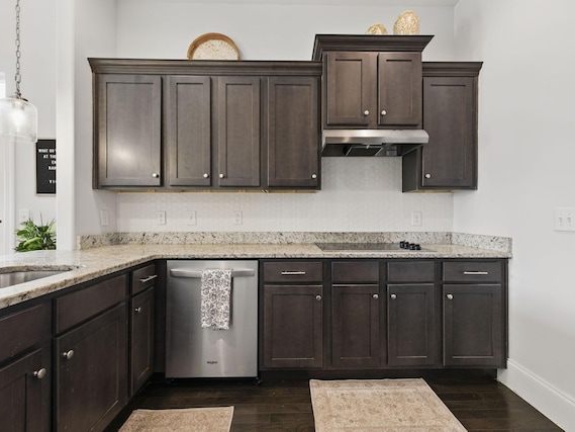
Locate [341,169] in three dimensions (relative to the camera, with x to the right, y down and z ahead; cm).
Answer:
(50, -43, 319)

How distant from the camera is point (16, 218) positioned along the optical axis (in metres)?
3.31

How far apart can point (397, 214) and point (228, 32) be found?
232cm

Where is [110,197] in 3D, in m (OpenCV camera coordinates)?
(-1.57, -0.16, 3.07)

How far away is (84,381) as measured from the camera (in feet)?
5.29

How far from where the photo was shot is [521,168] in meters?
2.33

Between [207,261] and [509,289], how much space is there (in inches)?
86.9

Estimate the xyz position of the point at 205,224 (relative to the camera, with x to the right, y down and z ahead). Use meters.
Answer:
(-0.76, 0.08, 3.18)

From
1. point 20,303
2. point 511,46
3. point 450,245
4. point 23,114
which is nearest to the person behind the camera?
point 20,303

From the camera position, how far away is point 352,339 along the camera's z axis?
249cm

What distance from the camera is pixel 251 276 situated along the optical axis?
248cm

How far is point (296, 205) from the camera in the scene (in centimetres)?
319

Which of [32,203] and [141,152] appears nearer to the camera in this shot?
[141,152]

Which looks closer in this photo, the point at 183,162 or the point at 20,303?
the point at 20,303

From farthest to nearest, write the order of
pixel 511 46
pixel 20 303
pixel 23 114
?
pixel 511 46
pixel 23 114
pixel 20 303

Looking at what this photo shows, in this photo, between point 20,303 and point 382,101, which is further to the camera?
point 382,101

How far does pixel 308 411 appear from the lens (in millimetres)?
2166

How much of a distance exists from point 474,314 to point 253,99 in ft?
7.80

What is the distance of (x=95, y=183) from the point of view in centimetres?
281

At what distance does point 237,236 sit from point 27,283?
6.15 feet

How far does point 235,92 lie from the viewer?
9.23 ft

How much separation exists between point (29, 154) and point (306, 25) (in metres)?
2.91

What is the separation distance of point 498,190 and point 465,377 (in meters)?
1.44
